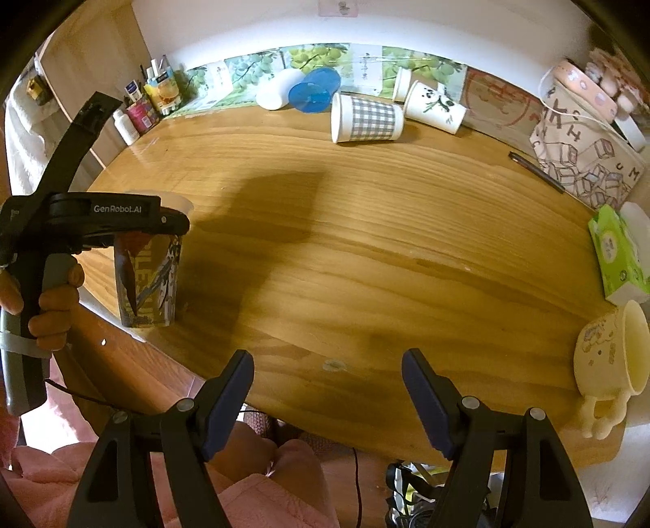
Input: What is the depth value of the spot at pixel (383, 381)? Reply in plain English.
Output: Measured from the camera, the spot at pixel (383, 381) is 18.2 centimeters away.
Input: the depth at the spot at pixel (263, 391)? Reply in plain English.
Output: The camera sees the spot at pixel (263, 391) at a depth of 18.5 centimeters.
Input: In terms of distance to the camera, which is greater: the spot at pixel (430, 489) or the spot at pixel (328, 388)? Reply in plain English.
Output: Between the spot at pixel (328, 388) and the spot at pixel (430, 489), the one that lies farther from the camera is the spot at pixel (430, 489).
